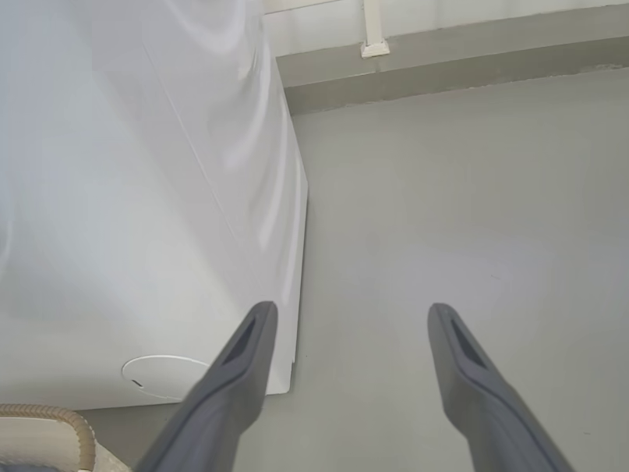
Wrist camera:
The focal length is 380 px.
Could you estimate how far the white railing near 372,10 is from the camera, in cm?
101.4 centimetres, roughly.
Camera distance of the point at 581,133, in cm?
About 73.3 centimetres.
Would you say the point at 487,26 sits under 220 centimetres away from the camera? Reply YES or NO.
YES
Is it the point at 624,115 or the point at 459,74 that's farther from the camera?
The point at 459,74 is further.
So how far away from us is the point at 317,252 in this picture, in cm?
Around 65.9 centimetres.
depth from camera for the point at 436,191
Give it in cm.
Close to 70.4 centimetres.
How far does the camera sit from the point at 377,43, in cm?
Depth: 106.8 centimetres.
